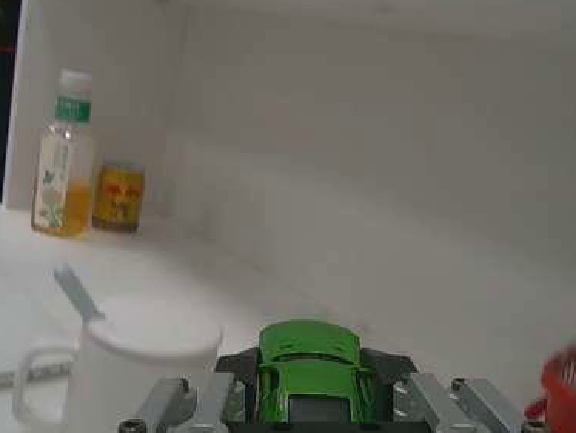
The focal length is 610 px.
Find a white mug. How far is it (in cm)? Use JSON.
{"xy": [144, 341], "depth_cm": 34.2}
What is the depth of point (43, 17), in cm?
78.5
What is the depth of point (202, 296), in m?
0.68
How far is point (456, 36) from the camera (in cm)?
59.0
